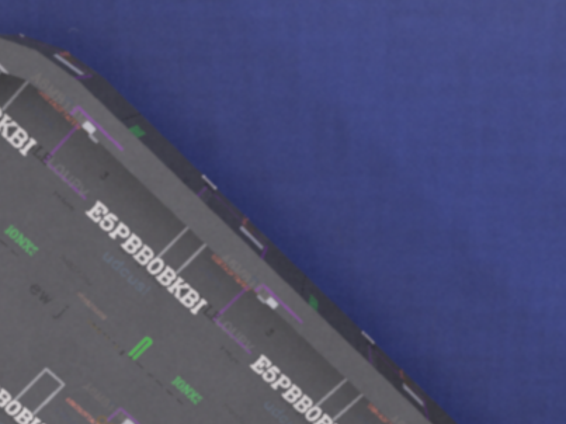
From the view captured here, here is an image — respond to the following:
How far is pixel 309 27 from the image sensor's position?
0.219 m

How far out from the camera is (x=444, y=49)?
0.711 feet

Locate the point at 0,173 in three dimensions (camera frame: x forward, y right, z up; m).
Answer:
(0.232, -0.081, 0.011)

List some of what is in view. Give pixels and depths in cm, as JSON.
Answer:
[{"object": "tray", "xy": [66, 367], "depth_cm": 24.3}]

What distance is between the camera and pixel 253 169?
228 mm

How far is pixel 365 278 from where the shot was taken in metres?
0.232

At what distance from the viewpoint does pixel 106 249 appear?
0.768 ft

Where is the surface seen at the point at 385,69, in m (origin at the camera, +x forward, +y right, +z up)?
(0.219, 0.029, 0.040)

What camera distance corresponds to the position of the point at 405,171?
0.225 metres

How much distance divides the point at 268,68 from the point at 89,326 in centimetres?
9.5

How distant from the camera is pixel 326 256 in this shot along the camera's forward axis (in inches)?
9.13

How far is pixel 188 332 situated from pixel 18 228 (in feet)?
0.191

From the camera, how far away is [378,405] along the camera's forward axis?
218 millimetres
